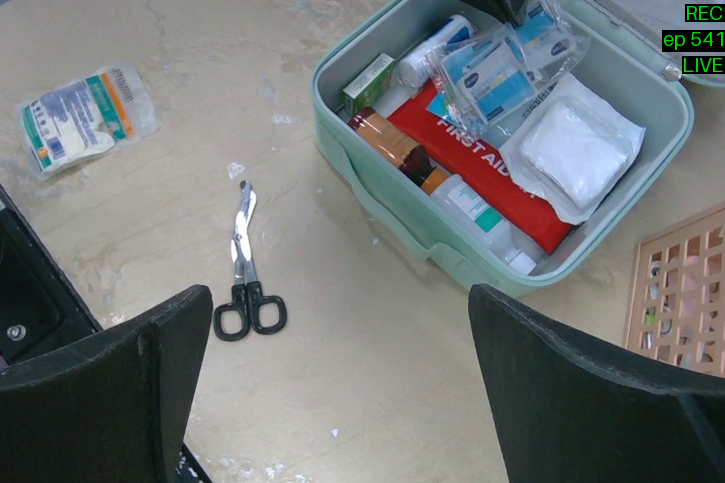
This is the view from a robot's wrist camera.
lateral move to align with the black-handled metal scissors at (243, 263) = Left 3 in
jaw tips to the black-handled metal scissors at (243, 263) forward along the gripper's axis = 6 in
